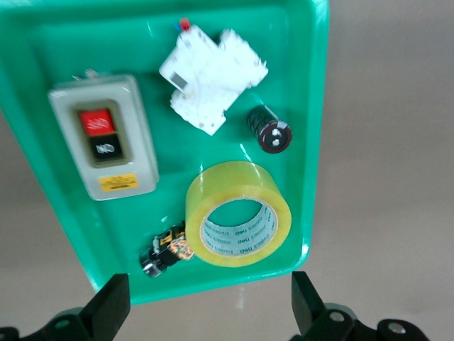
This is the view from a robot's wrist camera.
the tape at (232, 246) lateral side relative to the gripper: right
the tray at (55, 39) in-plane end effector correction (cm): 12.7 to the left, then 16.3 up
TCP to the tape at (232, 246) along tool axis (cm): 14.9
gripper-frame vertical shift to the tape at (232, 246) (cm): 3.5 down
